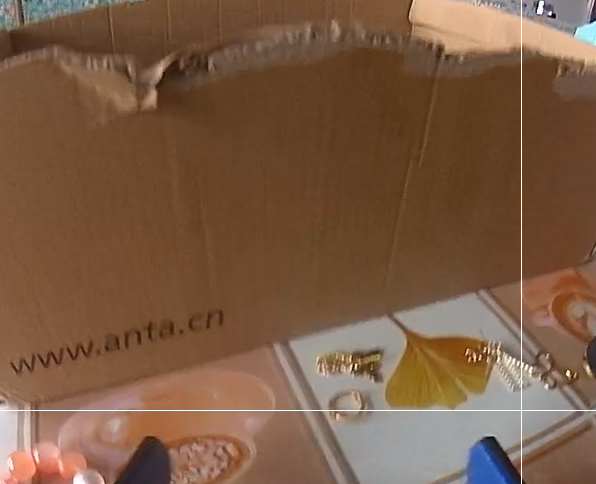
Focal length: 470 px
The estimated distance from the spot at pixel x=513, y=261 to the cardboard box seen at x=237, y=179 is 5.3 inches.
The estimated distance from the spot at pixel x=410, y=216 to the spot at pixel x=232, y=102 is 2.9 inches.
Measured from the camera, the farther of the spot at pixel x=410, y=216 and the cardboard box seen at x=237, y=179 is the spot at pixel x=410, y=216.
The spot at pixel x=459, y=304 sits 7.6 inches from the camera.
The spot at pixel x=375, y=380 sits 6.2 inches from the camera.
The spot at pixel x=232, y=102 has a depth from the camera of 4.4 inches.
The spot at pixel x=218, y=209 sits 5.0 inches from the camera.
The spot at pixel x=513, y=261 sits 7.7 inches from the camera.
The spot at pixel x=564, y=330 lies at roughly 7.1 inches from the camera.
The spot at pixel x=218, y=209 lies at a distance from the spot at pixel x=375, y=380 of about 3.2 inches.
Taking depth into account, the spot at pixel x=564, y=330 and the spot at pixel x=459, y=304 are 2.0 inches apart.
